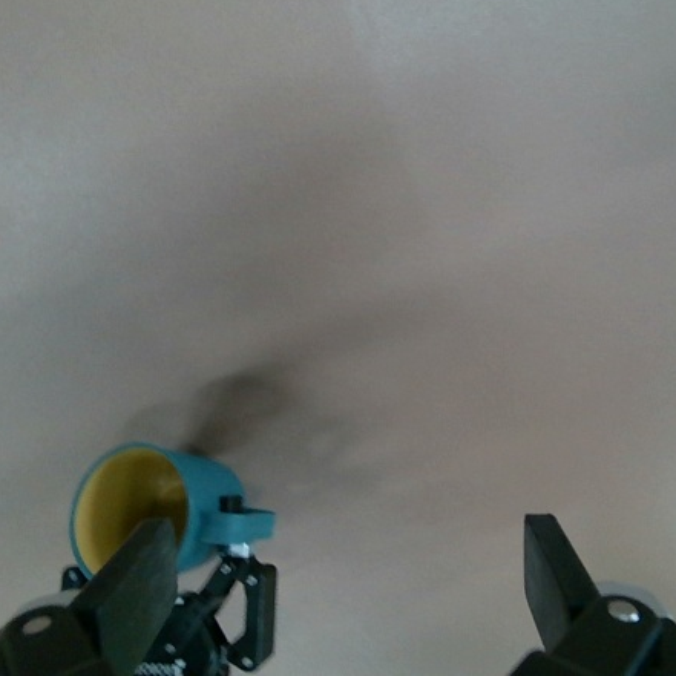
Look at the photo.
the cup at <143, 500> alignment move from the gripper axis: left: 5.8 inches and down: 3.5 inches
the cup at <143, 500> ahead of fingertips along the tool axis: 8.3 inches
